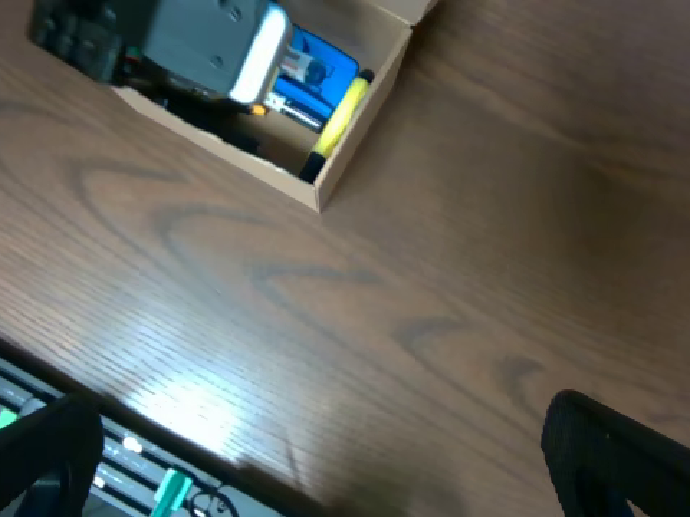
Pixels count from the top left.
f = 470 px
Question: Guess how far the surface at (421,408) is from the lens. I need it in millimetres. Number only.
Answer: 405

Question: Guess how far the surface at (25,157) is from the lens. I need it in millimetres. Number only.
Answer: 406

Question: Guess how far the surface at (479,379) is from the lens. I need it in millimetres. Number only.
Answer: 409

